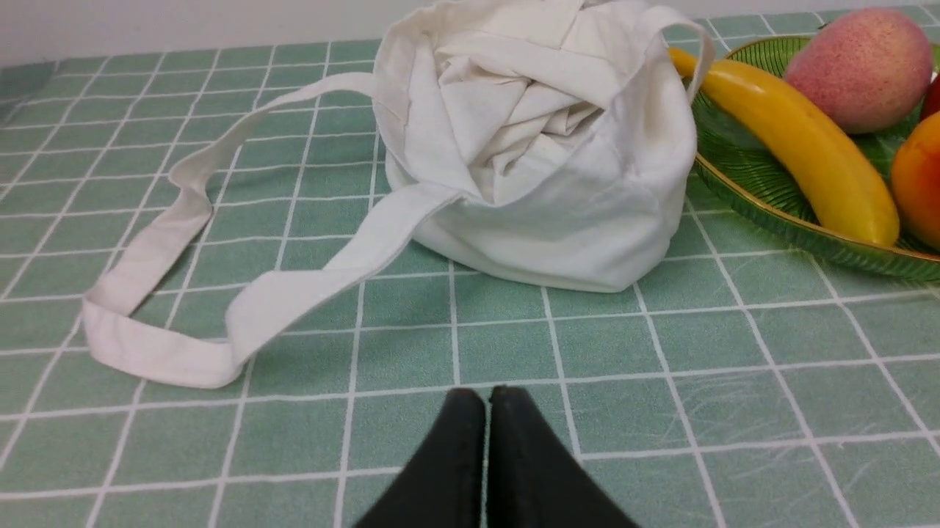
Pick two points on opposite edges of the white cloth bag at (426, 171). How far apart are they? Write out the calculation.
Actual size ≈ 30.7 cm
Edges: (133, 241), (690, 108)
Size in pixels = √((690 - 133)² + (241 - 108)²) = 573 px
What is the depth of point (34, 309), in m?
0.345
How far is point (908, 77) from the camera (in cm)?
38.7
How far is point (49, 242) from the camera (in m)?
0.387
